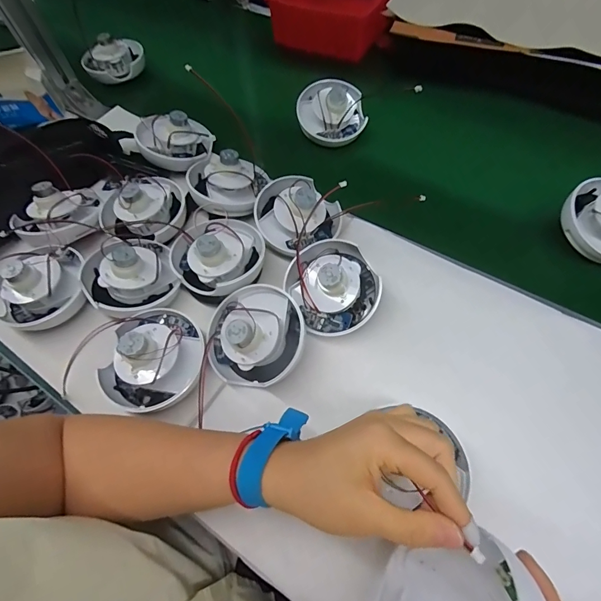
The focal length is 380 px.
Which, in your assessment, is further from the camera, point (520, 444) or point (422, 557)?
point (520, 444)

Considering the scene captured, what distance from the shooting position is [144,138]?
54.3 cm

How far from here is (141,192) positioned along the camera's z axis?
0.455 meters

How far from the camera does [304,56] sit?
71.8 cm

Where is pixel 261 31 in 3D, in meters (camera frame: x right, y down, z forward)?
(-0.081, -0.562, 0.779)

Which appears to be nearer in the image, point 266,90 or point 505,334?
point 505,334

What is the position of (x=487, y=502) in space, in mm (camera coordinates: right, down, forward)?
(194, 209, 397)

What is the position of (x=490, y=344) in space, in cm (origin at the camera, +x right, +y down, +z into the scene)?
(21.7, 4.9, 43.0)

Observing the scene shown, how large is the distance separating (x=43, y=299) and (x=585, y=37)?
92.1 cm

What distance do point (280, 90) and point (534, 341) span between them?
26.03 inches

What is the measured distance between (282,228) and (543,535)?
1.361ft

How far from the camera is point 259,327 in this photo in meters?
0.378

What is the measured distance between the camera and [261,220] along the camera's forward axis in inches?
18.46

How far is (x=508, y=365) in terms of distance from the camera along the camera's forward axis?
42.1cm

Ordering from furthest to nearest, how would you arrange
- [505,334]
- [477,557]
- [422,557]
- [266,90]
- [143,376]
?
[266,90] > [505,334] > [143,376] > [422,557] > [477,557]

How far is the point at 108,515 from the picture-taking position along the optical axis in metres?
0.286

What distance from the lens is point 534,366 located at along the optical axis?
1.348 ft

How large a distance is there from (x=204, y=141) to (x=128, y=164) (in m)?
0.113

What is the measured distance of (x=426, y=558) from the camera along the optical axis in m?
0.271

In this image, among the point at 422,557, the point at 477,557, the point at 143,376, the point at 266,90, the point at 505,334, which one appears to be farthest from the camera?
the point at 266,90

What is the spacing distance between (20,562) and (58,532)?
2.3cm

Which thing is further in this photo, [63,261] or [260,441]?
[63,261]

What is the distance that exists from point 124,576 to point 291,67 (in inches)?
31.57
